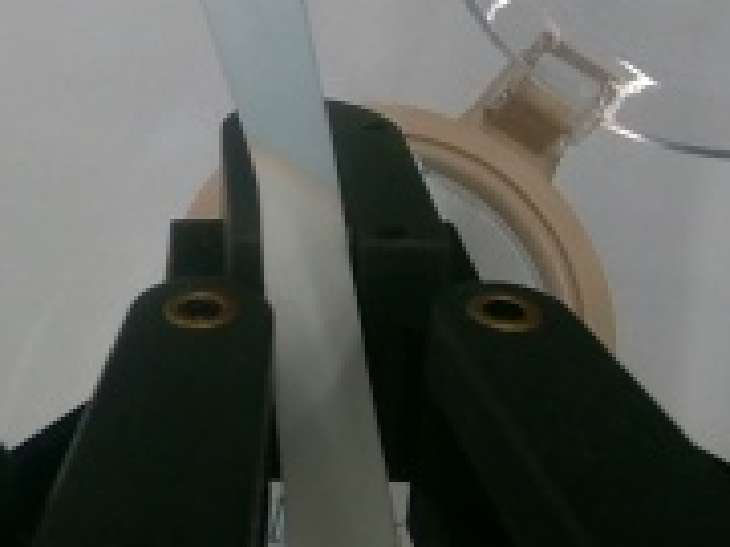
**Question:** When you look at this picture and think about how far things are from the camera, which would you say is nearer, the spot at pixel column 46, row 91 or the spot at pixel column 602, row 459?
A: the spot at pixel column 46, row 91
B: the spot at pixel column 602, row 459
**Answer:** B: the spot at pixel column 602, row 459

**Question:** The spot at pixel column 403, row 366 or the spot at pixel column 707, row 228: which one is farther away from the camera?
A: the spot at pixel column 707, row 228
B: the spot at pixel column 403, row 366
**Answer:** A: the spot at pixel column 707, row 228

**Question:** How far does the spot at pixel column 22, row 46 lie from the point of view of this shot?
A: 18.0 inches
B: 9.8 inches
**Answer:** B: 9.8 inches

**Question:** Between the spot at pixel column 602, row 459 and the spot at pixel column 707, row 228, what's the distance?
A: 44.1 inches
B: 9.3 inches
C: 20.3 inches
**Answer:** B: 9.3 inches

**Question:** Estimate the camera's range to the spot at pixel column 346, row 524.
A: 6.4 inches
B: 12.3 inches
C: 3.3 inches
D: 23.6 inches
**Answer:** C: 3.3 inches

